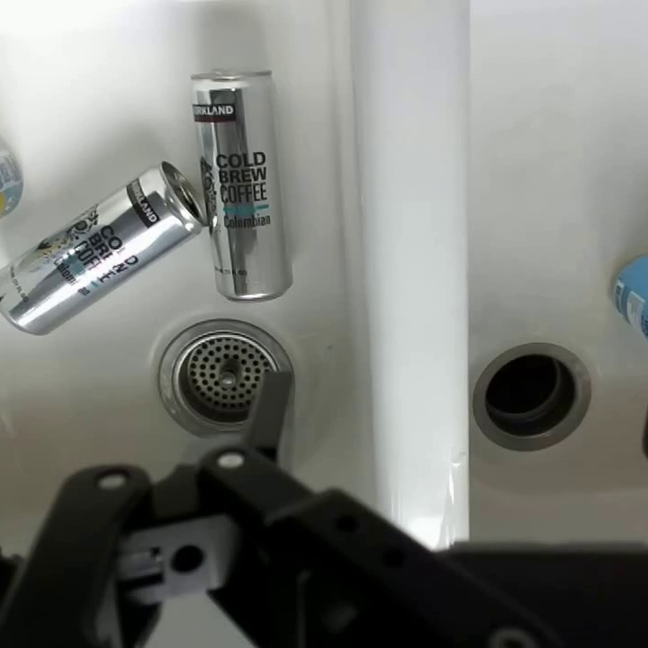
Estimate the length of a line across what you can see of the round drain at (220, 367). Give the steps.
Physical size: about 10.9 cm
Opposite edges: (176, 419), (256, 327)
Size in pixels = sqrt((256 - 176)^2 + (419 - 327)^2) = 122 px
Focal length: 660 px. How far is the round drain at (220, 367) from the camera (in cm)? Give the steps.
Distance from the camera = focal length * physical size / size in pixels = 660 * 10.9 / 122 = 59.0 cm
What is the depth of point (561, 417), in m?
0.647
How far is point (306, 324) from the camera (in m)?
0.568
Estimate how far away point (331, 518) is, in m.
0.092
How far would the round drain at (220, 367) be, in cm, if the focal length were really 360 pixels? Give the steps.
Distance from the camera = focal length * physical size / size in pixels = 360 * 10.9 / 122 = 32.2 cm
